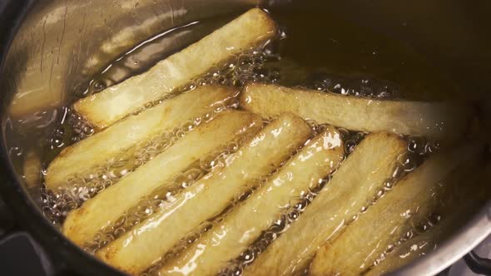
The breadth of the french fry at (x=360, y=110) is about 1.1cm.
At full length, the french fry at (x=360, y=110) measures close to 8.2cm.
